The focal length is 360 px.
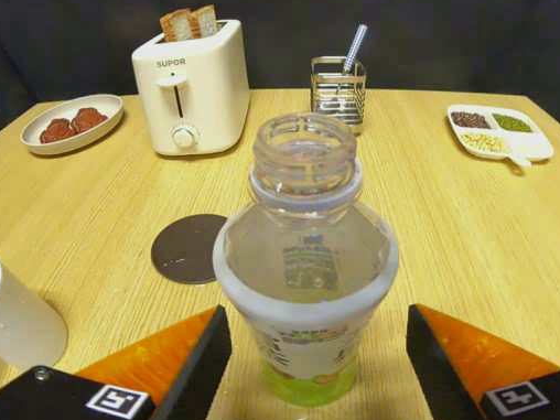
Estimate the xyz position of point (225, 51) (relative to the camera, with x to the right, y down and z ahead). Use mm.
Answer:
(-68, -209, 380)

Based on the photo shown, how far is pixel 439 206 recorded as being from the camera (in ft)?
1.155

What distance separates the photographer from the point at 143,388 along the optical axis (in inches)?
3.60

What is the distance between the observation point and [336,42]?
1.873 ft

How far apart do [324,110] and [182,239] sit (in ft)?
0.900

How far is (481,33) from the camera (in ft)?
1.702

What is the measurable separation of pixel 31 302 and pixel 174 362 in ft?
0.633

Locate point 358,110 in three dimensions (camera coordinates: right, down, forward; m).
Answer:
(0.105, -0.152, 0.460)

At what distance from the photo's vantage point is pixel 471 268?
28.3 cm

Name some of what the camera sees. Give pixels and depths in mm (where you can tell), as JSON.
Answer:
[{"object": "desk", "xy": [542, 252], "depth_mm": 282}, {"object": "clear bottle", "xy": [307, 257]}, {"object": "cup", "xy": [0, 311]}, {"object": "coaster", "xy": [186, 249], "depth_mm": 330}]

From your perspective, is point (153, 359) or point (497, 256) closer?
point (153, 359)

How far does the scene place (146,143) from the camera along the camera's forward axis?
0.504 m

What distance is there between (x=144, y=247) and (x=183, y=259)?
0.161 feet

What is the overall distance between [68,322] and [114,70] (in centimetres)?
61.4

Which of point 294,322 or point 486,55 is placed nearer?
point 294,322

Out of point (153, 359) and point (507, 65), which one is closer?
point (153, 359)

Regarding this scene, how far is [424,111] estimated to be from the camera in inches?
21.07

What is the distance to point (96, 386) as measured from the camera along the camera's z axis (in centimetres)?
8.0
